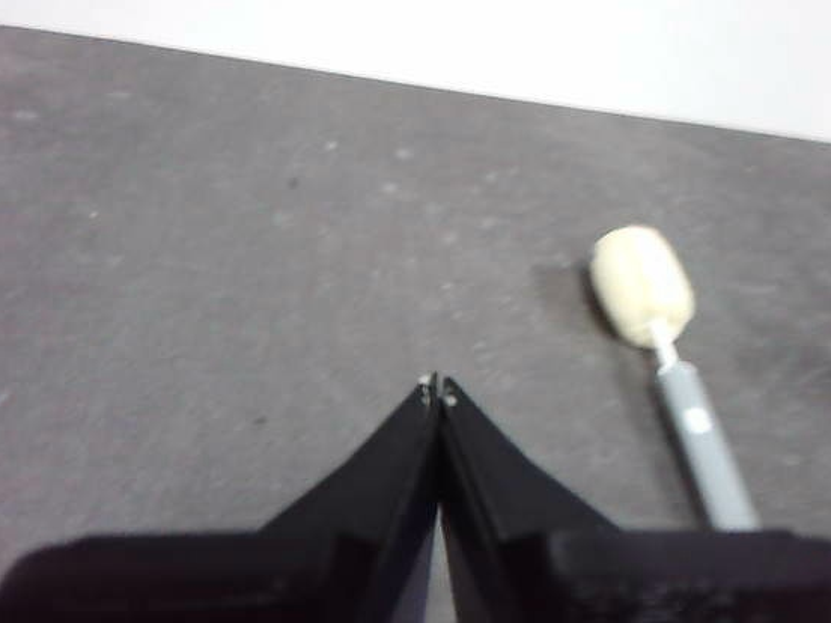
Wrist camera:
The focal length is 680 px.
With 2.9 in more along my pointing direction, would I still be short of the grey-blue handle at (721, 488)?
Yes.
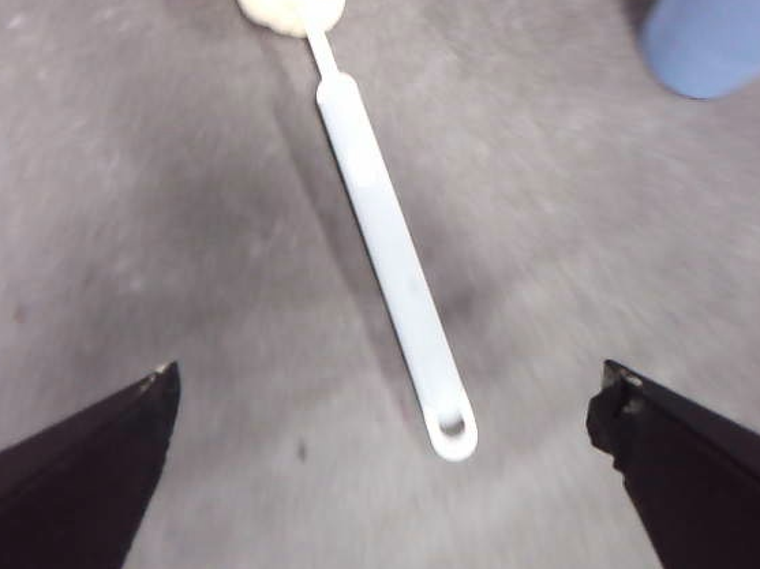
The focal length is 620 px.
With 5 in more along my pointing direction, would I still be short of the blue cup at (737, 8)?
Yes.
